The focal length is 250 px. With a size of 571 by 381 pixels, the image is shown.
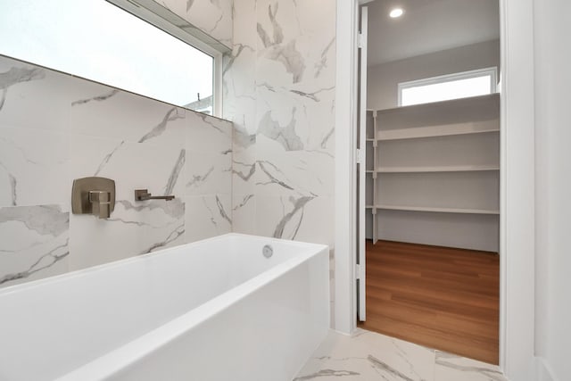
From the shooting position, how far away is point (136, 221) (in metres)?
1.42

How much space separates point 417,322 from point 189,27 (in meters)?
2.53

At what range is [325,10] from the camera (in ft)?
5.42

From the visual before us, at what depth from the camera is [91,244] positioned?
1.24 meters

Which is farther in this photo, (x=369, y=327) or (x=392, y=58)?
(x=392, y=58)

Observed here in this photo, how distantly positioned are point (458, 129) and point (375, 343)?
3133mm

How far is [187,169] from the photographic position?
1.71 metres

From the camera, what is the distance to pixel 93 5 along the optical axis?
1.35m

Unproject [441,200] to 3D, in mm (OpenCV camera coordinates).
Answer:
(2176, 137, 3561)

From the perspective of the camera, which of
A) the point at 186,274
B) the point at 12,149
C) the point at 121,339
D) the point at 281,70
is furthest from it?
the point at 281,70

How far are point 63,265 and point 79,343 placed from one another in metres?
0.34

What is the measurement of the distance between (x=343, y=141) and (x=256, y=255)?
974 millimetres

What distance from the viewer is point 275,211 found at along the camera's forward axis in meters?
1.86

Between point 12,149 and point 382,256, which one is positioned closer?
point 12,149

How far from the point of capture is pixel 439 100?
3.61 m

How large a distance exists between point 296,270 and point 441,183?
319 centimetres

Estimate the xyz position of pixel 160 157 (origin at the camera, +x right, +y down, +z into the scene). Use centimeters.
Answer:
(-75, -20, 153)

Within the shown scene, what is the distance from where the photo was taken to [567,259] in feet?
3.11

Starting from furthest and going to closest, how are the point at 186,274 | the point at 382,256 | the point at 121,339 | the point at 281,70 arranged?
the point at 382,256 > the point at 281,70 > the point at 186,274 > the point at 121,339

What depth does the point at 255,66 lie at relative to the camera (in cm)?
194

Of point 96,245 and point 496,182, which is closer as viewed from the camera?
point 96,245

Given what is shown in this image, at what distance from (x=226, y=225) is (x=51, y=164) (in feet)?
3.71

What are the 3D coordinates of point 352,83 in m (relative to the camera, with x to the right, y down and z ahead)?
(0.42, -0.67, 1.59)
